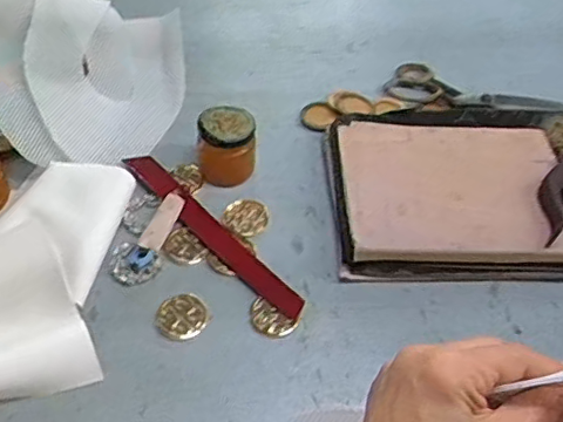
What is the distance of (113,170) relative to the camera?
0.648 m

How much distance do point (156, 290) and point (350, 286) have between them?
0.591ft

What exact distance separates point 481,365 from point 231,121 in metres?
0.399

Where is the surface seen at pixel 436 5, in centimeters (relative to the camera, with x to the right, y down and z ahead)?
(20.5, -27.2, 86.6)

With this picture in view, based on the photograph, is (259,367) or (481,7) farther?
(481,7)

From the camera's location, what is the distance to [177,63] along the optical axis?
798mm

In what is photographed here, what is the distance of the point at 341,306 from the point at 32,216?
0.302m

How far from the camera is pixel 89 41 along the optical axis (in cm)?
76.4

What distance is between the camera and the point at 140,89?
0.764 meters

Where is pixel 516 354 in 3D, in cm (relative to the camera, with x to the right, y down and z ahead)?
(11.9, 7.3, 33.2)

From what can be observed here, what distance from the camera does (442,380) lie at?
311 millimetres

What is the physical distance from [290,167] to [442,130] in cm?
16.4

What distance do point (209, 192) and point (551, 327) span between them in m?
0.355

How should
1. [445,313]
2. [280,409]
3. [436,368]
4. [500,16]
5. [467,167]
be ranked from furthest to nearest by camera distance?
[500,16] → [467,167] → [445,313] → [280,409] → [436,368]

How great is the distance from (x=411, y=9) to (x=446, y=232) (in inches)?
15.52

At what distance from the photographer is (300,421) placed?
53.1cm

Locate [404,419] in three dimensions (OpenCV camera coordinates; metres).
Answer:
(0.059, 0.099, 0.313)

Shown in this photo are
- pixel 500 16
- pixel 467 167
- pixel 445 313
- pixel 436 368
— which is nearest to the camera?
pixel 436 368

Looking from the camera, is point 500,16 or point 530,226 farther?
point 500,16

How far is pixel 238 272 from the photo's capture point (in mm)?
619

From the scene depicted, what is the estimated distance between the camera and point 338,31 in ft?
2.849

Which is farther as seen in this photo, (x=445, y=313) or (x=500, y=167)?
(x=500, y=167)

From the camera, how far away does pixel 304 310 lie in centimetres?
59.1
